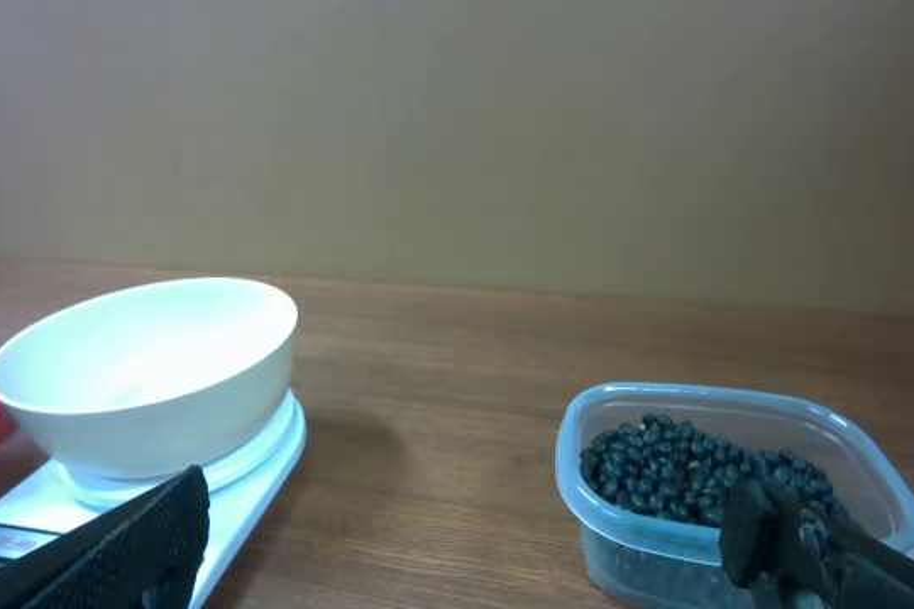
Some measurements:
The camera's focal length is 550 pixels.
The way the bowl near [139, 381] must go, vertically in the frame, to land at the white scale near [61, 498] is down.
The gripper backs away from the white scale near [61, 498] by moving to the right.
